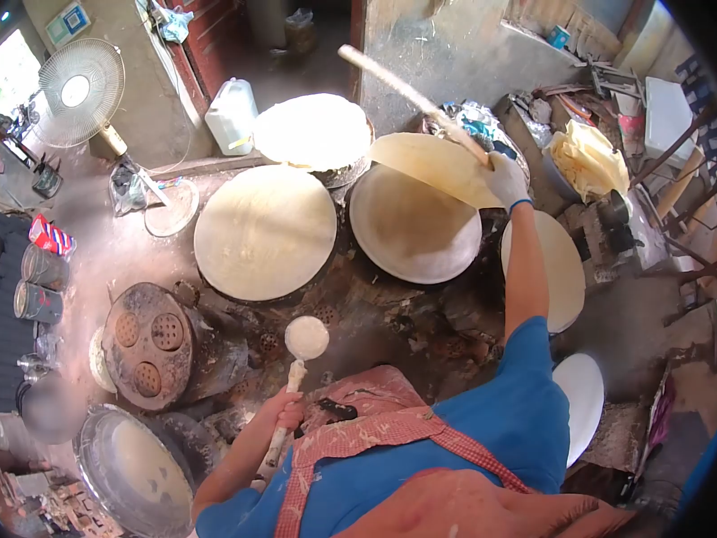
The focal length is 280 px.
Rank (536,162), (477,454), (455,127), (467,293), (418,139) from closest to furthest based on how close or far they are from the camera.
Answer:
(477,454) < (455,127) < (418,139) < (467,293) < (536,162)

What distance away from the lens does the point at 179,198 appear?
4.969ft

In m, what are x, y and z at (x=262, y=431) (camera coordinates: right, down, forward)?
(-0.155, 0.272, 0.381)

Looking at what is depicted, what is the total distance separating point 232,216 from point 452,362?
4.002 feet

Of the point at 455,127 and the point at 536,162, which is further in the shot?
the point at 536,162

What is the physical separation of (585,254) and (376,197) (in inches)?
40.24

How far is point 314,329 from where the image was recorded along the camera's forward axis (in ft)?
1.934

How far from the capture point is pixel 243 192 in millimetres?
699

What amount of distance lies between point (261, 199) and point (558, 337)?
154.2 cm

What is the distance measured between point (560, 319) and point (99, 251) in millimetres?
2781

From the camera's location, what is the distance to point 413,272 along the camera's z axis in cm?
67.4

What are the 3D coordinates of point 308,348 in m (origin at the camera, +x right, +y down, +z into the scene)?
(-0.107, 0.173, 0.576)

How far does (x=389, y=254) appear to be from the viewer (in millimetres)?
679

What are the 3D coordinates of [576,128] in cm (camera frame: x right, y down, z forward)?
(97.7, -61.2, 80.5)

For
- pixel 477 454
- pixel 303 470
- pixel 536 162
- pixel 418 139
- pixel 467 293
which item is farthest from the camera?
pixel 536 162

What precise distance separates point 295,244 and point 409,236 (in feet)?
0.942

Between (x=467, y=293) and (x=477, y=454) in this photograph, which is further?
(x=467, y=293)

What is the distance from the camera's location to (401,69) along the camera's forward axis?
113.9 centimetres

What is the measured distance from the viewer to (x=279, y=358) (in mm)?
1331

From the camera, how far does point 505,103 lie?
1271mm

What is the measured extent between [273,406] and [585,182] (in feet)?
4.368

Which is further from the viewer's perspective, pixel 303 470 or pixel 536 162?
pixel 536 162

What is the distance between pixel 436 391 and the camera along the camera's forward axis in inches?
53.05
